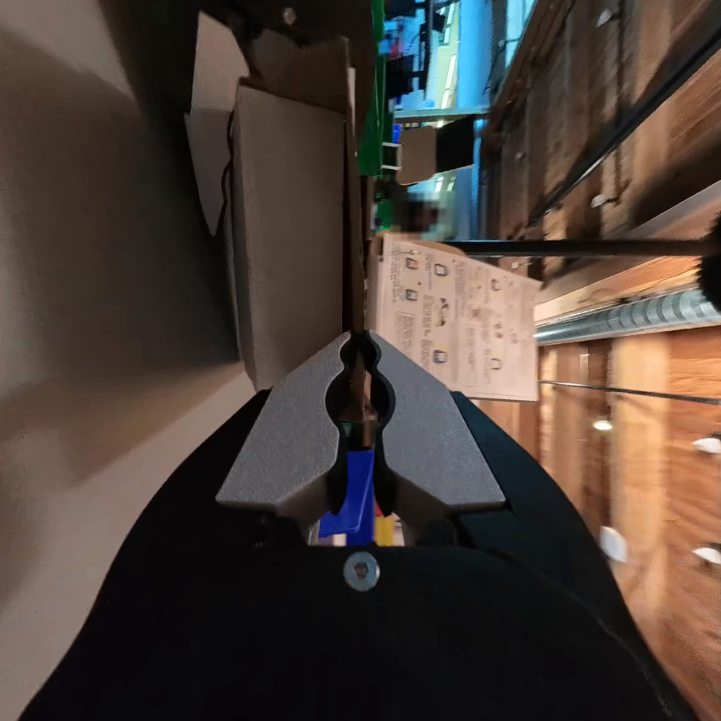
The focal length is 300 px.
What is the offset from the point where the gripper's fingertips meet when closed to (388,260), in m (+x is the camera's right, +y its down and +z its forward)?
(0.052, -0.172, 0.410)

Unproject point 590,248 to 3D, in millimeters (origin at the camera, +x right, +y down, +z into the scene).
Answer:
(676, -329, 887)

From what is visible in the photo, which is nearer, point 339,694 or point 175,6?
point 339,694

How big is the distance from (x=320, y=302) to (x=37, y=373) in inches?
4.66

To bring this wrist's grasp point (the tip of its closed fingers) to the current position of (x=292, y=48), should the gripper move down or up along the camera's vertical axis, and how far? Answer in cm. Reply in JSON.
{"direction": "up", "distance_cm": 15.7}

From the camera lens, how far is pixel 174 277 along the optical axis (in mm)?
178

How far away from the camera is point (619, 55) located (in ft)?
11.68

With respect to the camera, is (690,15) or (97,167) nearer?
(97,167)

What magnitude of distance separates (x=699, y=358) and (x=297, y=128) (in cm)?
379.3

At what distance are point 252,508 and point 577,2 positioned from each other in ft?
23.41

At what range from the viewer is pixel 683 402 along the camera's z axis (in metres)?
2.72

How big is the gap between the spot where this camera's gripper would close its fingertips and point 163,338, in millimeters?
113

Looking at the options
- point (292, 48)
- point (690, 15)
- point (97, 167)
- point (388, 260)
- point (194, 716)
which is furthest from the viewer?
point (690, 15)

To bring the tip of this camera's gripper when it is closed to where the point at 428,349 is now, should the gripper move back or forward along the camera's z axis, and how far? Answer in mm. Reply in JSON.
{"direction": "forward", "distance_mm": 426}

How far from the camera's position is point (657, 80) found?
2967 mm

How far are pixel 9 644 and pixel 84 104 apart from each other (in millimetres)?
204

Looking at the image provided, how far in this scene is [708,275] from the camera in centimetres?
97.2

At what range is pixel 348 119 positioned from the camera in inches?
5.96

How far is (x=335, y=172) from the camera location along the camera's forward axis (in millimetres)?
158

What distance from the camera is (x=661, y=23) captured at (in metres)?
2.96

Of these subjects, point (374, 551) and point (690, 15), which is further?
point (690, 15)

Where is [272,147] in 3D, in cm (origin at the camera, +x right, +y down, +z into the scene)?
(-4.2, -10.1, 14.4)

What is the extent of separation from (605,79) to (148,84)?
5.88 metres

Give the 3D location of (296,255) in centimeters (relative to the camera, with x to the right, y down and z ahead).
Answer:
(-3.4, -5.5, 15.9)

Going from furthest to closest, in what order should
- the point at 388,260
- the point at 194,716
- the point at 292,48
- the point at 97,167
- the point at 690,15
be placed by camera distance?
the point at 690,15 → the point at 388,260 → the point at 292,48 → the point at 97,167 → the point at 194,716

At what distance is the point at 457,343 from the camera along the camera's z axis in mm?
607

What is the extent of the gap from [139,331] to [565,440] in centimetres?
505.5
